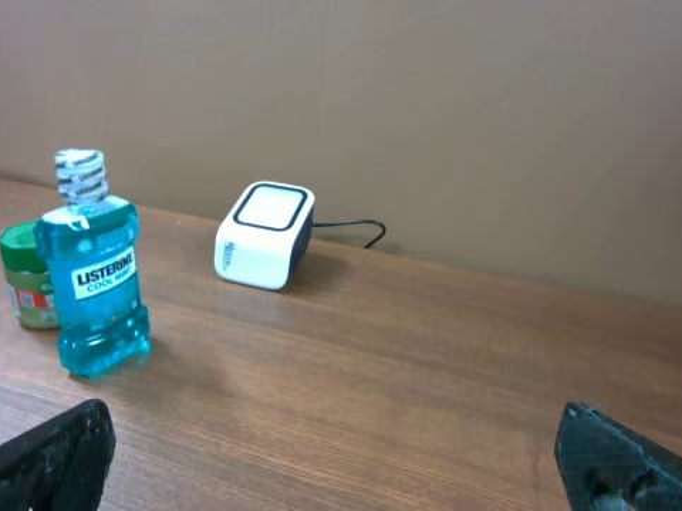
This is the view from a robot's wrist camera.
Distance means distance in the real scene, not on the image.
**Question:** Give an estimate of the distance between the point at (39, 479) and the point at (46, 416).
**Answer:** Around 311 mm

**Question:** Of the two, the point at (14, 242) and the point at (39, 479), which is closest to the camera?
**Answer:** The point at (39, 479)

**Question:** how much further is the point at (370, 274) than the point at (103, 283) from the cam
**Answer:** Around 237 mm

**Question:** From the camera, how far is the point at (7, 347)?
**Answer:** Around 386 mm

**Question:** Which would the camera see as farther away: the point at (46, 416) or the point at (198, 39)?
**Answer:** The point at (198, 39)

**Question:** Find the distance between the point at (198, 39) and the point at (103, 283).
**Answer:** Around 416 mm

